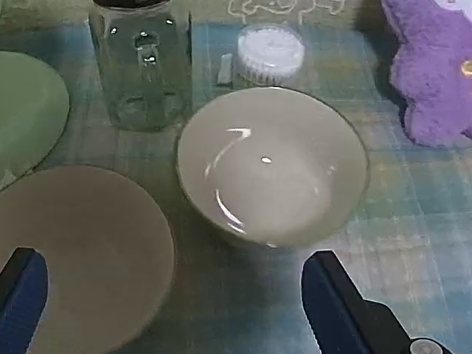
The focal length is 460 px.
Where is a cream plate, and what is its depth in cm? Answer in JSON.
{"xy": [100, 232], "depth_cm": 28.5}
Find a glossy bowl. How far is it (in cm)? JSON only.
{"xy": [269, 162], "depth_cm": 33.0}
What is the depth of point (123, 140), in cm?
39.0
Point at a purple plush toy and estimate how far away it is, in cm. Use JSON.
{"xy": [447, 4], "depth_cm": 32.3}
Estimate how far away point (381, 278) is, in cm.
29.7
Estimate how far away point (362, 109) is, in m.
0.402
